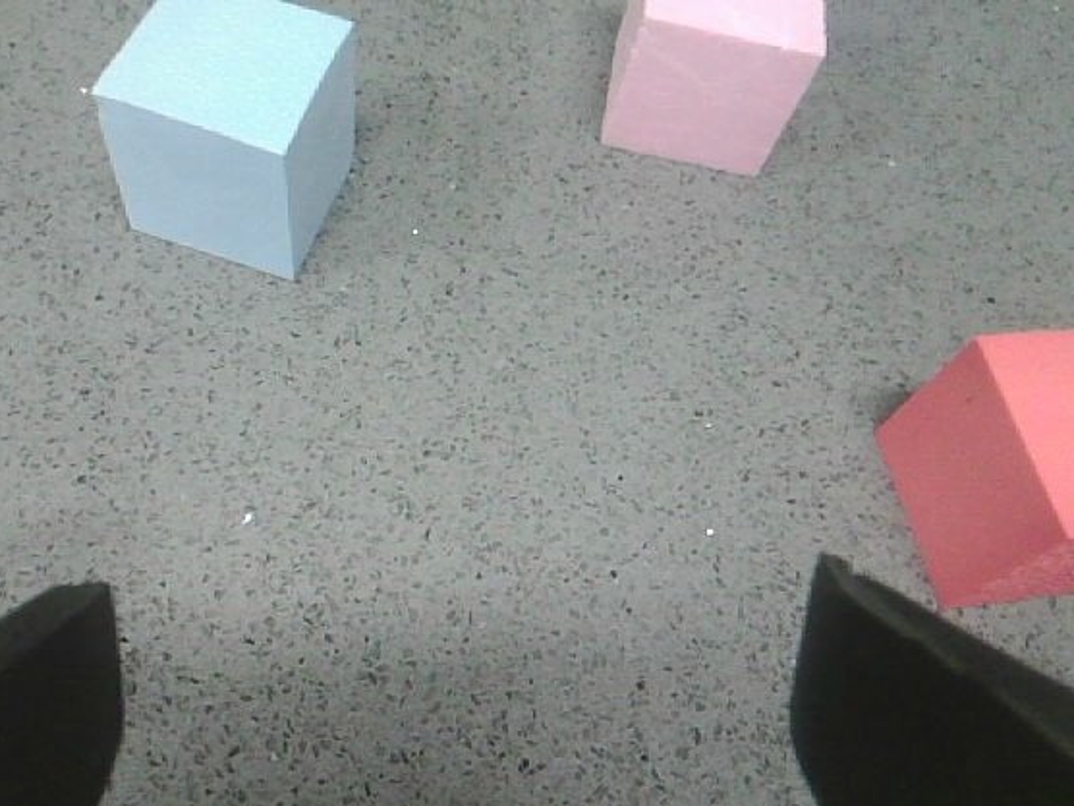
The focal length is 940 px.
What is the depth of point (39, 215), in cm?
32.5
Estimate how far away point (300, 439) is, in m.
0.30
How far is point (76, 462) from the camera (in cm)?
28.5
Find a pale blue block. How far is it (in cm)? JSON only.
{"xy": [226, 95], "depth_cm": 28.0}
